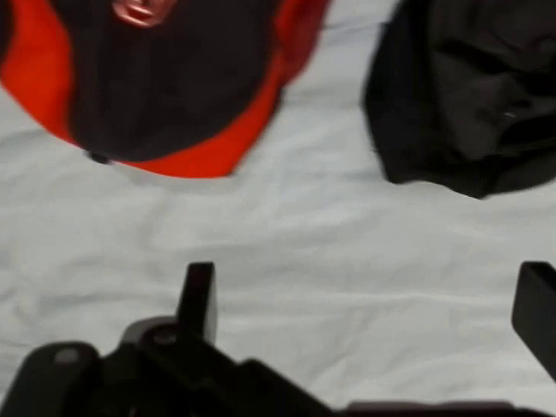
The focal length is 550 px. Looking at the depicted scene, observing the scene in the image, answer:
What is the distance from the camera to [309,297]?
0.565 meters

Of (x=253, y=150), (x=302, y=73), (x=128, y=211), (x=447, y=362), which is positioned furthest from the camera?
(x=447, y=362)

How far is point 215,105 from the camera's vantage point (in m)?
0.330

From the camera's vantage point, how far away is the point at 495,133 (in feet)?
1.175

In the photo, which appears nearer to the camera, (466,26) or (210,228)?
(466,26)

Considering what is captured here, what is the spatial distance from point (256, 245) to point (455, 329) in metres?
0.223

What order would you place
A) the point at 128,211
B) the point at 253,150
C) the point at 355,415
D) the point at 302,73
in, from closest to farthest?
the point at 355,415 → the point at 302,73 → the point at 253,150 → the point at 128,211

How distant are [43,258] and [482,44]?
0.462 meters

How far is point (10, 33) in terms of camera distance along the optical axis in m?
0.336

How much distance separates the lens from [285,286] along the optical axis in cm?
56.1

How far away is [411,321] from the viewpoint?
0.569 m

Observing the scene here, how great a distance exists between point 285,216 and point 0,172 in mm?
268

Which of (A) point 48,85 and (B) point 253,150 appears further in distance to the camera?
(B) point 253,150

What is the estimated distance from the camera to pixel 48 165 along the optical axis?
1.646 ft

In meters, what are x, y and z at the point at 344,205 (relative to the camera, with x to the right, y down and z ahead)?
(0.059, -0.002, 0.497)

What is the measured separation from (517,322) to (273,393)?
0.102m

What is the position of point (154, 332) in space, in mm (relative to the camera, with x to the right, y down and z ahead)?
(-26, 26, 114)

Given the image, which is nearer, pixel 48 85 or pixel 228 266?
pixel 48 85

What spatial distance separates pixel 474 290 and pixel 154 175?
32.2 centimetres

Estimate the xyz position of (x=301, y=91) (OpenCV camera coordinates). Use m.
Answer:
(0.018, -0.091, 0.437)

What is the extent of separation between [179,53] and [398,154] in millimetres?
187

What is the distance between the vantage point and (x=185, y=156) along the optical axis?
1.128 feet

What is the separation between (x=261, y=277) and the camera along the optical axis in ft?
1.830
